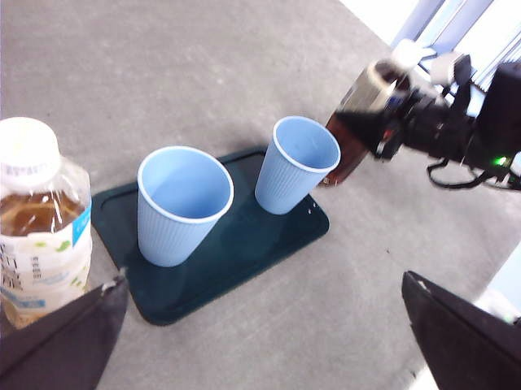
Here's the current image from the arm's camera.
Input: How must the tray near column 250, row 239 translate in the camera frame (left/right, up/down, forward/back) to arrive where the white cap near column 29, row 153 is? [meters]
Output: left: 0.093 m, then up: 0.073 m, then back: 0.271 m
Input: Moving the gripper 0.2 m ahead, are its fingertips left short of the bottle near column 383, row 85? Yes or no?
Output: yes
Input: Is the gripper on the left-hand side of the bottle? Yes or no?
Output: yes
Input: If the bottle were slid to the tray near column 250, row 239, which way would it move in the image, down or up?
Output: down
